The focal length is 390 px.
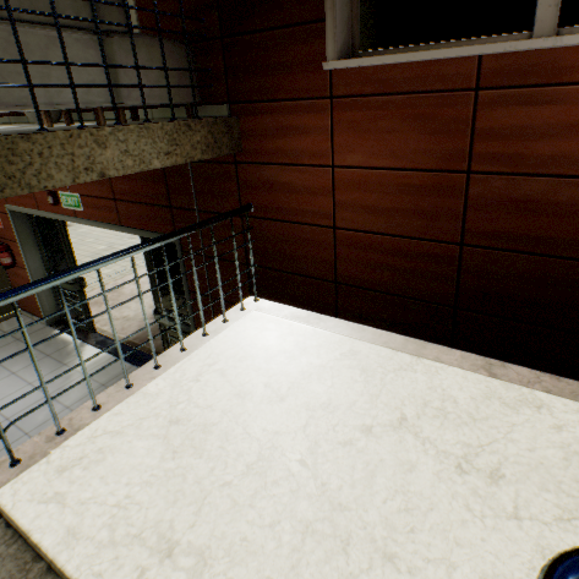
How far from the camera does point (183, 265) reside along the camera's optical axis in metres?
4.50

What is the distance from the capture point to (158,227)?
4.51 metres

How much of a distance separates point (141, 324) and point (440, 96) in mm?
6354

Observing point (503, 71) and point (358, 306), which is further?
point (358, 306)

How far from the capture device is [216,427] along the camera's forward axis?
8.26ft

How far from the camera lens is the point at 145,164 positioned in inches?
105

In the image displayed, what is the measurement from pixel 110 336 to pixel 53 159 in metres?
5.32

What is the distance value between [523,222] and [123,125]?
2.68 metres

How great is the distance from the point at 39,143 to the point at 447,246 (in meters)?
2.59

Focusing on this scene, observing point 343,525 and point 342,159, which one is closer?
point 343,525

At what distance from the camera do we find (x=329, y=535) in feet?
6.16

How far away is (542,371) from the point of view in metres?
2.71

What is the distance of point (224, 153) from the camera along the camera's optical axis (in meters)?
3.23

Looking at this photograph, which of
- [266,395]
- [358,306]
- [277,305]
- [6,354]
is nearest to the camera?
[266,395]

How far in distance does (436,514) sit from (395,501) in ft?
0.62

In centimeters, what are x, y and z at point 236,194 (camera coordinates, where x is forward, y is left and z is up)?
(364, 49, 91)

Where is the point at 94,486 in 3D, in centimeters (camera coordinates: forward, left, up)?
(222, 102, -103)

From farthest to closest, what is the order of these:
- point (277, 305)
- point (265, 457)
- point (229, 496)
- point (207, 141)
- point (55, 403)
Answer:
1. point (55, 403)
2. point (277, 305)
3. point (207, 141)
4. point (265, 457)
5. point (229, 496)

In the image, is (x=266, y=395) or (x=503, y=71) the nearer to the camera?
(x=503, y=71)

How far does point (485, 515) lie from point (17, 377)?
6.53m

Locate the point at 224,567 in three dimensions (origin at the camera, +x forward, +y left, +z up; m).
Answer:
(1.81, 0.27, -1.18)

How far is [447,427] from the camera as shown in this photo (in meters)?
2.36

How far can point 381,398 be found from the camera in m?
2.62
